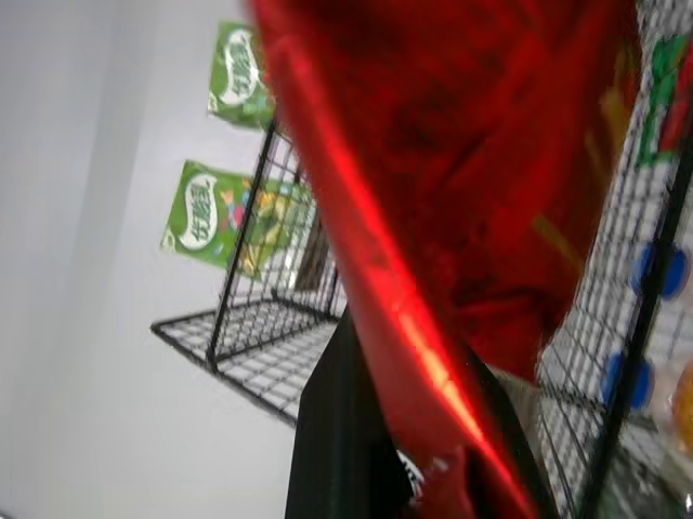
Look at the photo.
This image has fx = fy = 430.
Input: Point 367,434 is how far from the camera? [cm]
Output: Roughly 6.2 centimeters
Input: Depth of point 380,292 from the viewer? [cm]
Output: Roughly 6.5 centimeters
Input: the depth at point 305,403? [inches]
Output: Roughly 2.8 inches
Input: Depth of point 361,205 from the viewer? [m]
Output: Roughly 0.066 meters
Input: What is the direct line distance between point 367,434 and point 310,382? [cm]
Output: Roughly 1.6 centimeters
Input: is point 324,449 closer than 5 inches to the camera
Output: Yes
